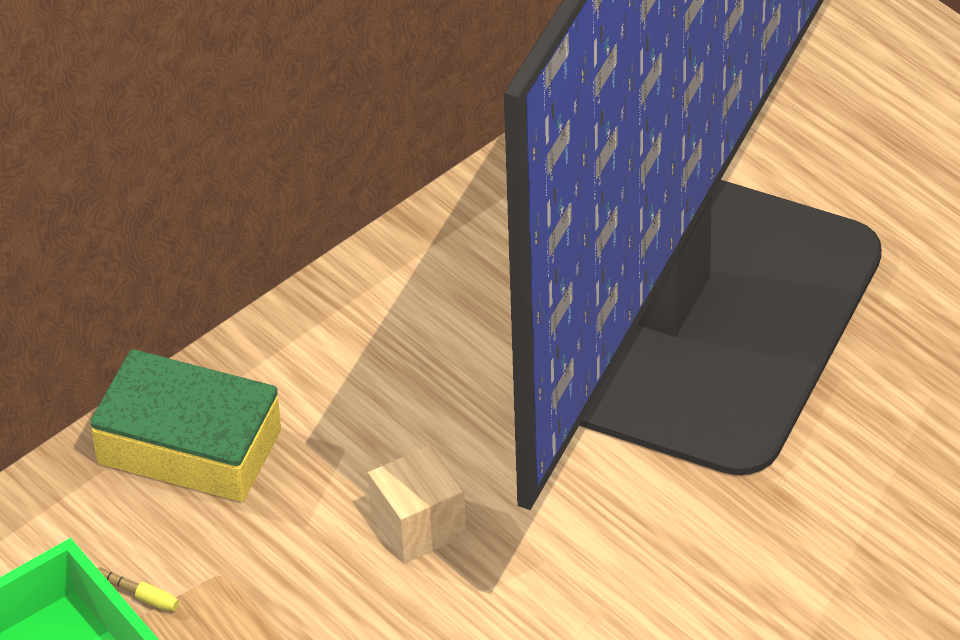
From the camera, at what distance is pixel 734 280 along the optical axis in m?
2.45

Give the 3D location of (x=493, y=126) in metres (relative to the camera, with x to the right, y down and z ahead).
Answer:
(0.010, -0.149, 3.030)

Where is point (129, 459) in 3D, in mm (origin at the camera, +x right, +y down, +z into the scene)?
(-210, 83, 2362)

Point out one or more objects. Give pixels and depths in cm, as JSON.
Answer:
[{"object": "monitor", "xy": [658, 241], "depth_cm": 228.1}, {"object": "plug", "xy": [143, 591], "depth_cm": 229.8}]

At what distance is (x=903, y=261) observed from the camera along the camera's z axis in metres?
2.47

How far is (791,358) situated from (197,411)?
364 mm

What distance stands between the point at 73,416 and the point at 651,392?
2.005ft

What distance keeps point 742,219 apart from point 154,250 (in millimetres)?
514

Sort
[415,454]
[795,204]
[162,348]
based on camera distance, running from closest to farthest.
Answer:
[415,454]
[795,204]
[162,348]

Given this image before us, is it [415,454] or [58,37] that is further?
[58,37]

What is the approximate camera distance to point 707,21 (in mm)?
2239

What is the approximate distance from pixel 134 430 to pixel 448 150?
0.71m

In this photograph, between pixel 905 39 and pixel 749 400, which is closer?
pixel 749 400

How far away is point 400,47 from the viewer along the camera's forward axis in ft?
9.47

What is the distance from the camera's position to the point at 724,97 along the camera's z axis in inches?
91.38

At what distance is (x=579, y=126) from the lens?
2.07 metres

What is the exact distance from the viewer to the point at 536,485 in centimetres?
219.9

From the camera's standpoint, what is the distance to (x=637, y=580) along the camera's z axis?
90.83 inches
